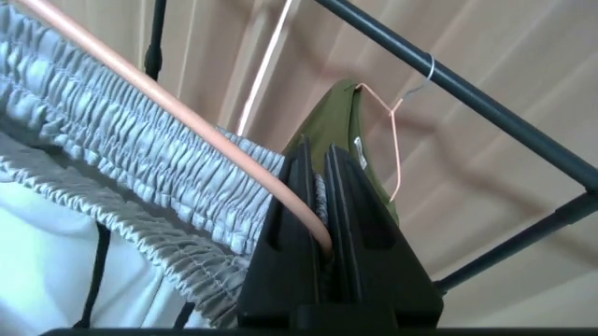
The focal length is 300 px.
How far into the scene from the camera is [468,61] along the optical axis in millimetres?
433

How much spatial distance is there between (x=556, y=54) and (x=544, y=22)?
1.75 inches

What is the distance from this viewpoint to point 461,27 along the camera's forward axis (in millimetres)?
429

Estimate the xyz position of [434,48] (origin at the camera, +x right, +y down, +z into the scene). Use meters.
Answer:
(0.209, -0.183, 0.449)

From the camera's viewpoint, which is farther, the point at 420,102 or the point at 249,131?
the point at 249,131

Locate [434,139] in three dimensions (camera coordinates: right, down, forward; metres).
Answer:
(0.242, -0.051, 0.518)

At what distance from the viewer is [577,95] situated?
0.40 meters

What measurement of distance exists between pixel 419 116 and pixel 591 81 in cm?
21.8

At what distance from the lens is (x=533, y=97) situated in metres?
0.42

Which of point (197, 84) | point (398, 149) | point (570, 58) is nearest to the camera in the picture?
point (570, 58)

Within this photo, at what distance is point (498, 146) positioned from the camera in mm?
474

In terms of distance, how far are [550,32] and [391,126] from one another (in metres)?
0.25

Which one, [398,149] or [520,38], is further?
[398,149]

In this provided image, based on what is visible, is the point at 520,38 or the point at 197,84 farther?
the point at 197,84

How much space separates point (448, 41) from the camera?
43.9 centimetres

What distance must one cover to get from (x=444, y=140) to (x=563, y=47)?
193 millimetres

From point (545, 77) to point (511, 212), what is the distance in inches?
9.85

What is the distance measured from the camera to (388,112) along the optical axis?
0.54 meters

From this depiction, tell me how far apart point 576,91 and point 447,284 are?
1.099 feet

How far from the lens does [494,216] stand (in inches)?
21.80

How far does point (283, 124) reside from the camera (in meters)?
0.76

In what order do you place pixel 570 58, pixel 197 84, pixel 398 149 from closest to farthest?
pixel 570 58, pixel 398 149, pixel 197 84

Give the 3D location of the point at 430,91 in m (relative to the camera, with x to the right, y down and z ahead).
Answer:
(0.218, -0.126, 0.483)
